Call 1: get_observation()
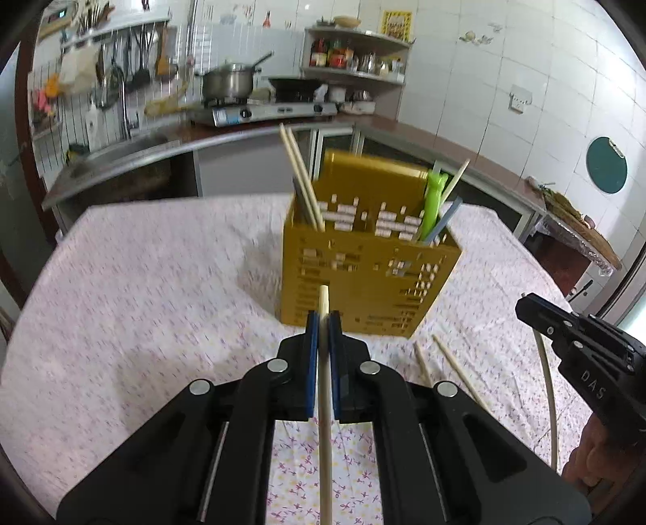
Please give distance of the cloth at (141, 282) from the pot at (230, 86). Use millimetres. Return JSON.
{"estimate_mm": 985}
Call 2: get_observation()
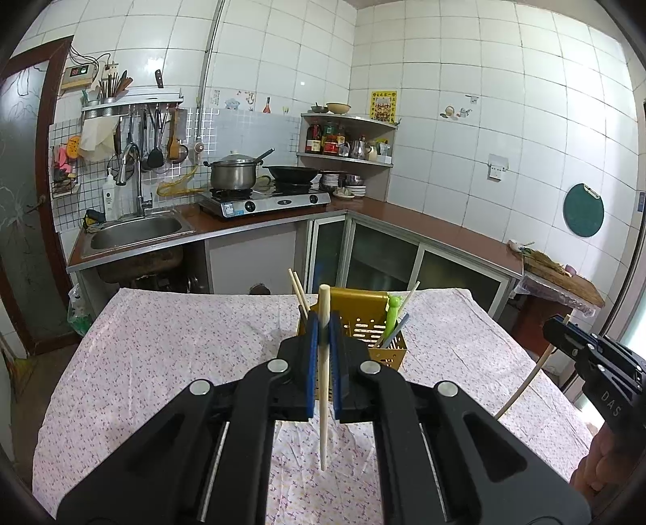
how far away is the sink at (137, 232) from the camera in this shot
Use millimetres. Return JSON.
{"estimate_mm": 882}
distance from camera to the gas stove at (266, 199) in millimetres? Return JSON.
{"estimate_mm": 1192}
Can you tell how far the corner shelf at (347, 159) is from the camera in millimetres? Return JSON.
{"estimate_mm": 1683}
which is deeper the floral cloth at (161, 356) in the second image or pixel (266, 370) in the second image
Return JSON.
{"estimate": "floral cloth at (161, 356) in the second image"}
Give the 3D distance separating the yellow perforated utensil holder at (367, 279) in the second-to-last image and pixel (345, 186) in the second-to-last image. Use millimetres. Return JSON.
{"estimate_mm": 94}
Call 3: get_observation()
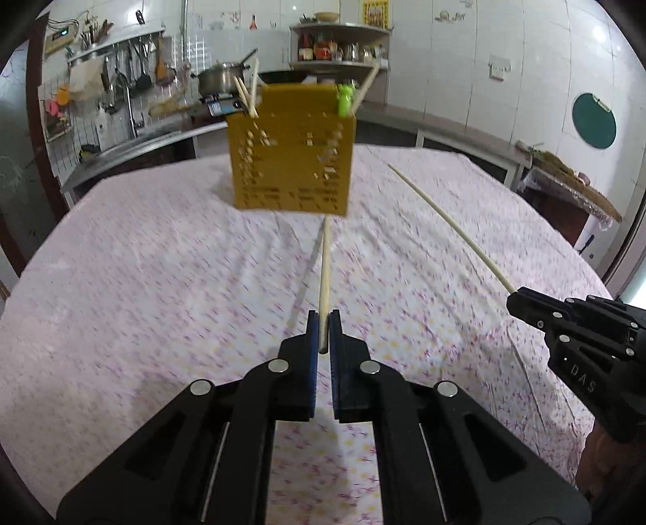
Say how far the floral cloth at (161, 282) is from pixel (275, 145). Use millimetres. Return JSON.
{"estimate_mm": 200}
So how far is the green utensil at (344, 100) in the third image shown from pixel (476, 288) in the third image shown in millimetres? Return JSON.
{"estimate_mm": 286}
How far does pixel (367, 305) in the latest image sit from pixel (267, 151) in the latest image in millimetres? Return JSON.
{"estimate_mm": 207}
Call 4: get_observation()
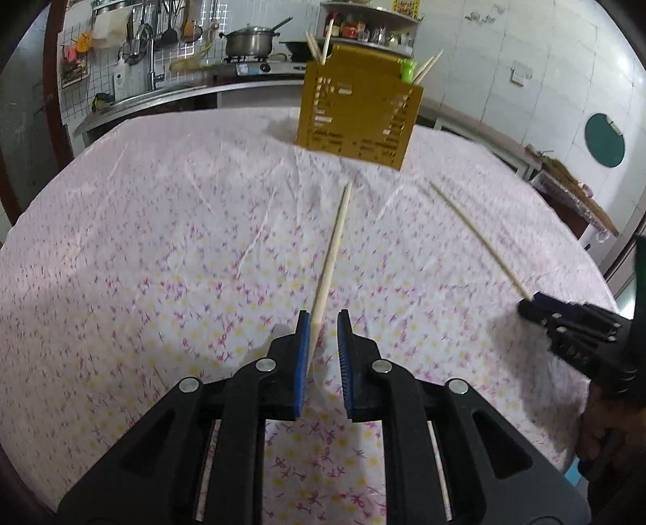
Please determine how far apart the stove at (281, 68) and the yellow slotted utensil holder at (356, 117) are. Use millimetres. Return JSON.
{"estimate_mm": 1011}
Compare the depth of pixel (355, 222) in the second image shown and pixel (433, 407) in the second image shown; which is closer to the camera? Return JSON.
{"estimate": "pixel (433, 407) in the second image shown"}
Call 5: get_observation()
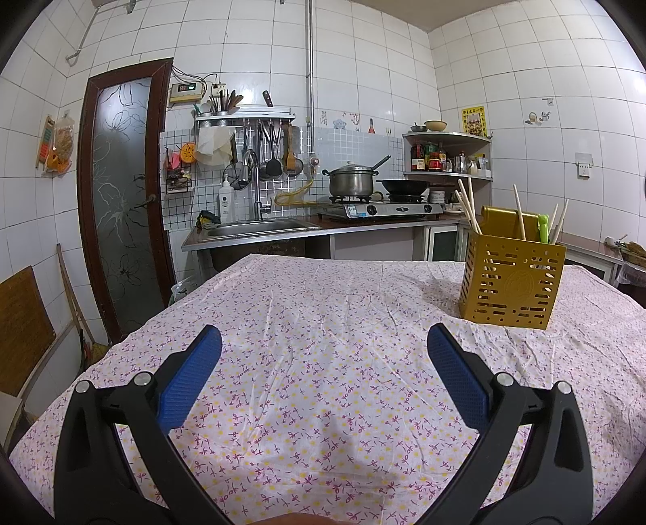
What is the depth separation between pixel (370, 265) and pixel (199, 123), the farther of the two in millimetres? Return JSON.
{"estimate_mm": 549}
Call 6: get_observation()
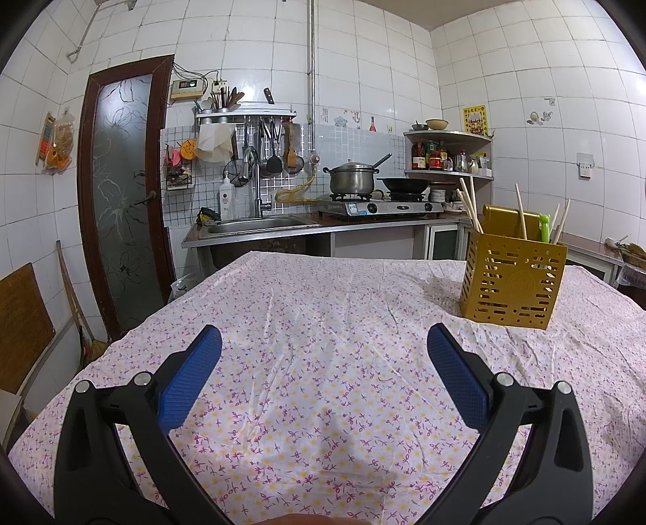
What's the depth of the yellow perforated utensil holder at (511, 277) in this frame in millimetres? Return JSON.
{"estimate_mm": 268}
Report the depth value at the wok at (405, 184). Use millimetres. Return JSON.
{"estimate_mm": 1413}
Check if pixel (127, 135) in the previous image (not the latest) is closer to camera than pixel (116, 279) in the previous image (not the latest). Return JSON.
{"estimate": true}
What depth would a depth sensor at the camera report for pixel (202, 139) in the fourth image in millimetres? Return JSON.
{"estimate_mm": 326}
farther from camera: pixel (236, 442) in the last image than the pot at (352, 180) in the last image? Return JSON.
{"estimate": false}
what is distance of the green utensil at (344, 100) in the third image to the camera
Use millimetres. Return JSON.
{"estimate_mm": 288}
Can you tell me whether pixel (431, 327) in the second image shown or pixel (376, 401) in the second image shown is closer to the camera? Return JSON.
{"estimate": "pixel (376, 401) in the second image shown"}
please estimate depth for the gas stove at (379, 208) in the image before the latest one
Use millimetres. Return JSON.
{"estimate_mm": 1224}
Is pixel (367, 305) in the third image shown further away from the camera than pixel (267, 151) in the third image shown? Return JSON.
{"estimate": false}
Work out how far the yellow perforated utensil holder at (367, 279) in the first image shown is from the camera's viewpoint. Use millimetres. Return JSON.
{"estimate_mm": 214}
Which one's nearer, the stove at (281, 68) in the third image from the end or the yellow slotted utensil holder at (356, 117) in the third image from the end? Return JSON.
{"estimate": "yellow slotted utensil holder"}
